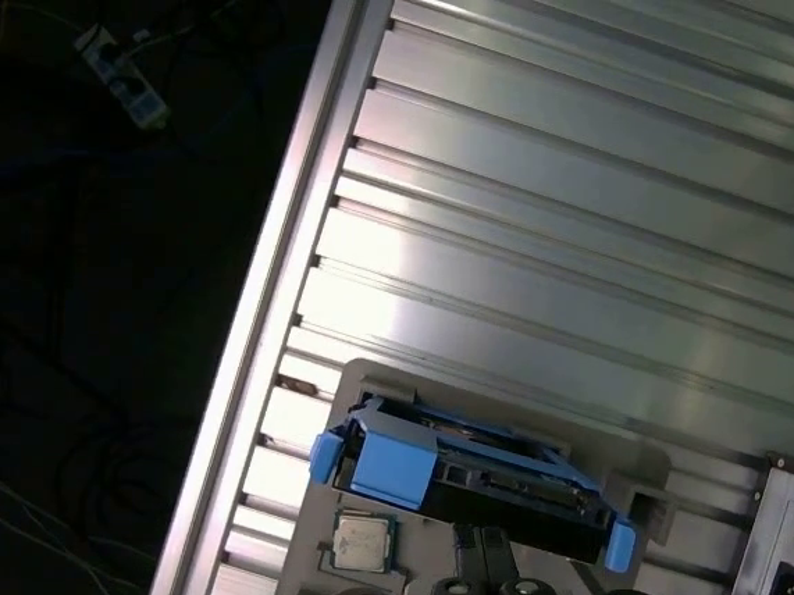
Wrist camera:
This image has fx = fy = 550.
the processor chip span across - 0.03 meters
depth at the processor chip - 0.33 meters
